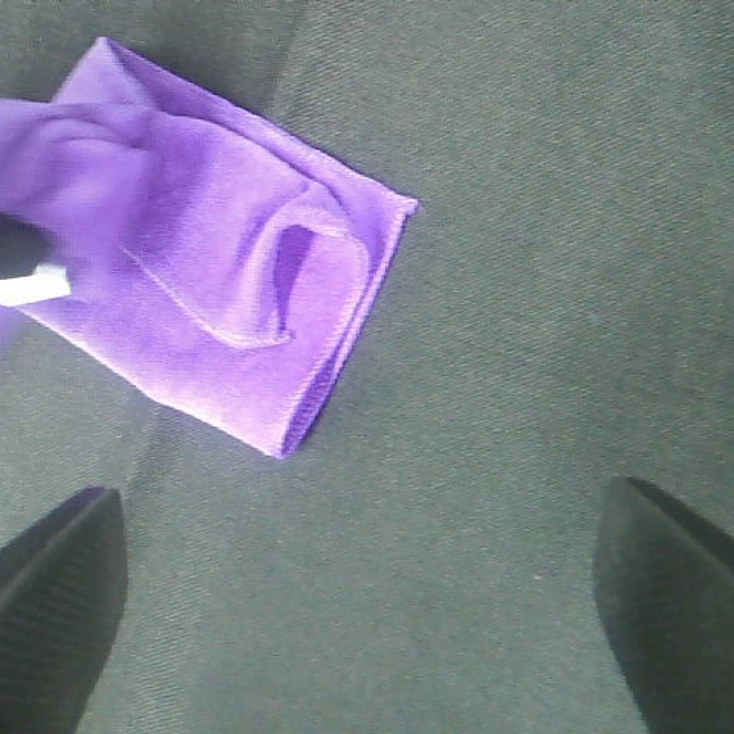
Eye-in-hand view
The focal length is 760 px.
Along the approach vector, what's the offset from the TCP to the towel located at (225, 251)?
Around 23.0 centimeters.
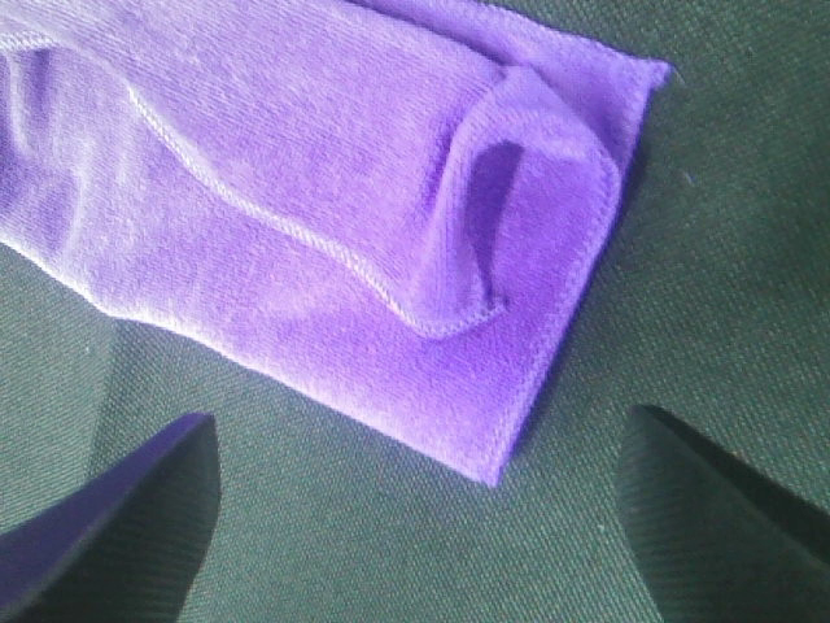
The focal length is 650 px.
Along the approach vector, what's the offset from the TCP to the towel located at (355, 195)?
Around 9.9 centimeters.
